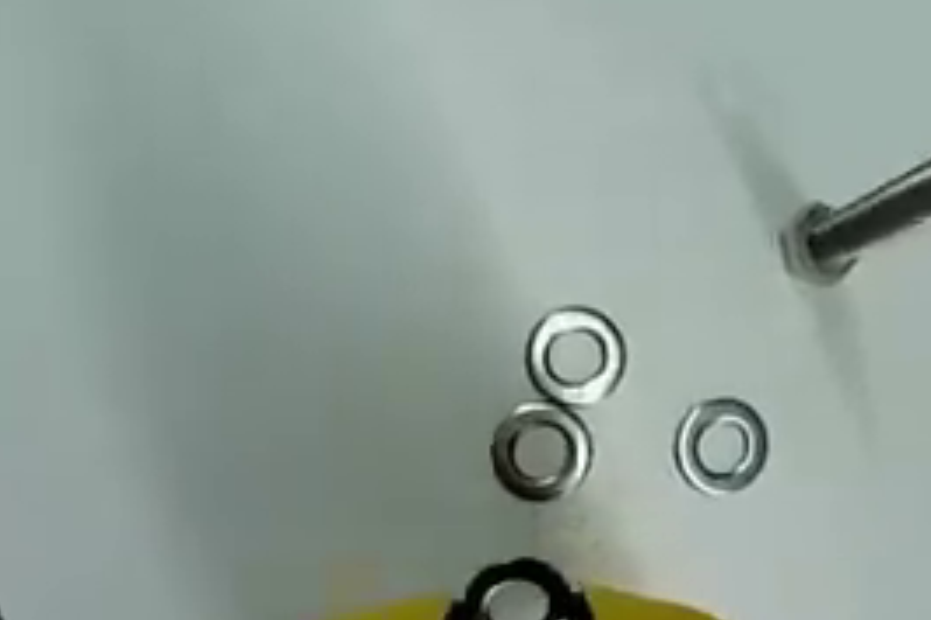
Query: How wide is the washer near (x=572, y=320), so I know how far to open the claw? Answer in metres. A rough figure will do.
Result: 0.02 m
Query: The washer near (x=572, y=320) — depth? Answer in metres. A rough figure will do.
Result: 0.14 m
